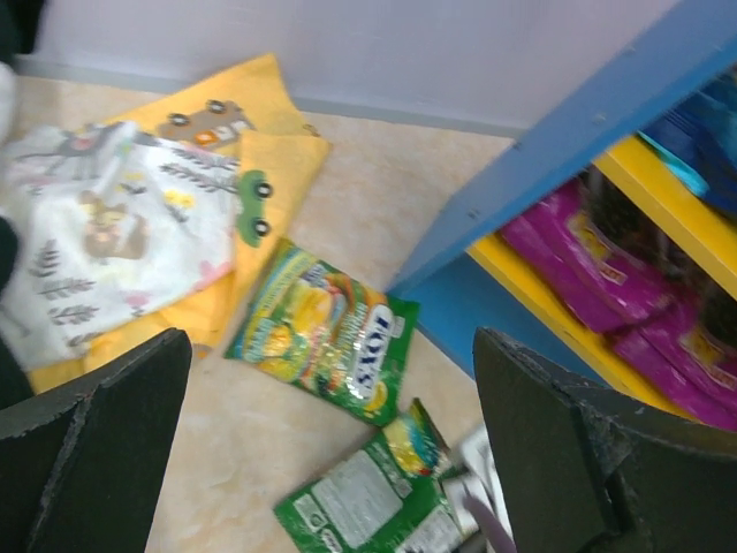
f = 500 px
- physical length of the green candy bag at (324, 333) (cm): 16.7
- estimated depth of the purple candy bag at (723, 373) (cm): 41.7
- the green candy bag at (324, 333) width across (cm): 11.9
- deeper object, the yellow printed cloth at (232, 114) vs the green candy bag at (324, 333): yellow printed cloth
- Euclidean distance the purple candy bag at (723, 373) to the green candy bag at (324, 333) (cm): 34.3
